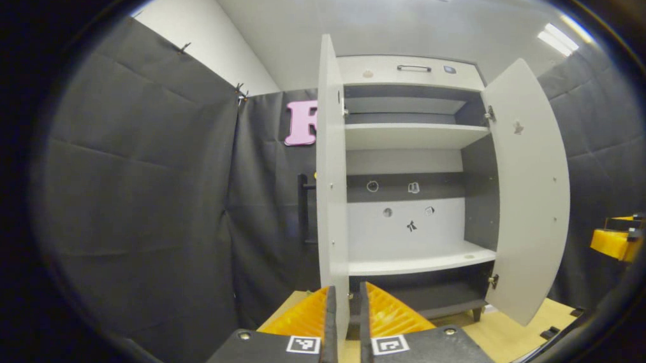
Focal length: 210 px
Question: Work out how far the point at column 237, row 179 is from the camera's viewpoint. Give it in cm. Round it. Don't use digits.
Answer: sixty-two centimetres

Question: Find the distance between the point at column 227, row 129 and the point at column 241, row 149. Give it in cm. Round it. Don't use digits.
Answer: eleven centimetres

Question: Which is closer: the point at column 198, row 195, the point at column 289, row 136?
Answer: the point at column 198, row 195

Question: What's the spatial distance between the point at column 198, row 195 and the point at column 289, row 136 in cm? Round it. Don't use digits.
Answer: thirty-five centimetres

Question: Estimate the distance from the camera to the point at column 243, row 112. Give it in cm. Round it. Don't use digits.
Answer: sixty-five centimetres

Question: From the camera, how far is the point at column 222, row 218 in cm? Round it. Don't use digits.
Answer: fifty-eight centimetres

Question: how far away is the point at column 227, row 129 from the camera in this shot
Give it in cm. Round it. Don't use digits.
Answer: sixty-four centimetres

